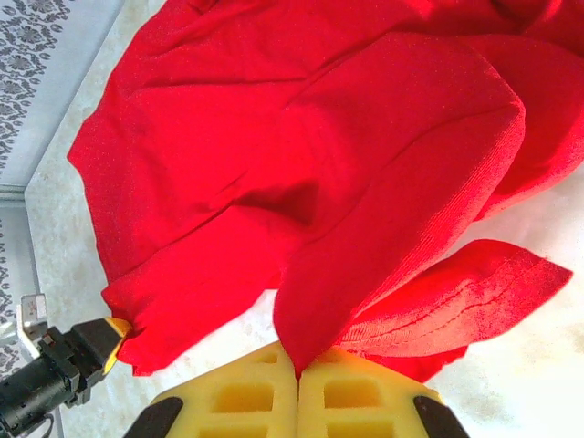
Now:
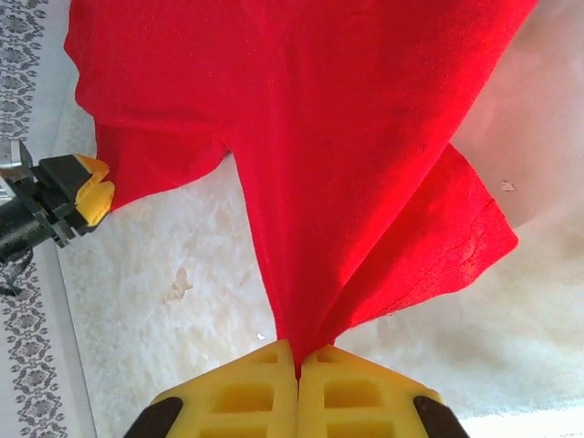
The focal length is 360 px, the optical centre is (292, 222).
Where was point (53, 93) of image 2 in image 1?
[52, 101]
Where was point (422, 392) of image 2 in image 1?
on the gripper
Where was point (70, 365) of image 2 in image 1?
hidden
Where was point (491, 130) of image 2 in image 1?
[524, 245]
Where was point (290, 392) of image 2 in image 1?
on the gripper
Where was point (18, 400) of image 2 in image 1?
out of view
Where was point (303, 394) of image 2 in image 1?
on the gripper
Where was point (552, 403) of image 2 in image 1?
out of view
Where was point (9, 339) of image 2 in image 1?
out of view
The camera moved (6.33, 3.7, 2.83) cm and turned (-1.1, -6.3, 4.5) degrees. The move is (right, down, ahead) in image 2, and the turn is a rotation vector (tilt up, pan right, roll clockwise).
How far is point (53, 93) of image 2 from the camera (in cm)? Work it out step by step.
Match in image 1: (52, 101)
Lens distortion: small
Corrected for the turn = (52, 101) rotated by (1.1, 6.3, -4.5) degrees = (96, 118)
Parallax in x = 96 - 53 = 43 px
Pixels from centre = 96 - 292 = -196 px
Depth = (focal length * move right - pixels from centre * move ahead) / parallax = (360 * 6.33 - (-196) * 2.83) / 43 = (2278.8 - (-554.68)) / 43 = 2833.48 / 43 = 65.9 cm
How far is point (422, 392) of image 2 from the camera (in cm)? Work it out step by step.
Match in image 1: it moves with the camera, so can't triangulate
Estimated depth ~ 6.5 cm
